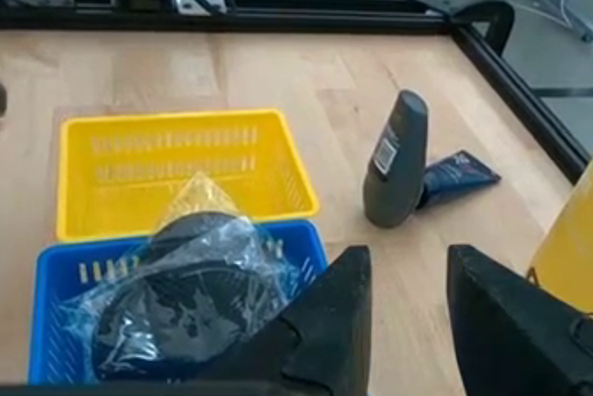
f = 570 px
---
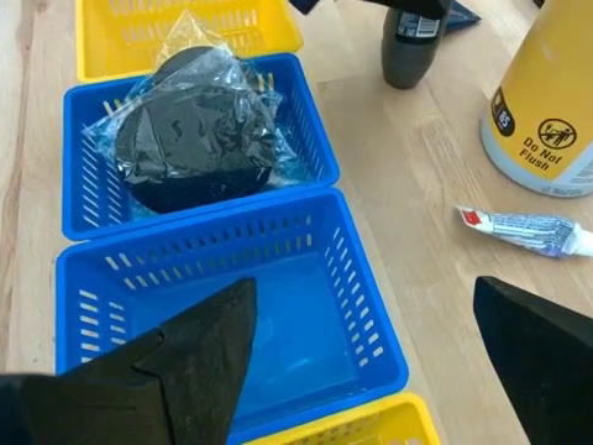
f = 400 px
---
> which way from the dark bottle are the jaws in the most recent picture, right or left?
Left
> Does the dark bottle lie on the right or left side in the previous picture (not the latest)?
Right
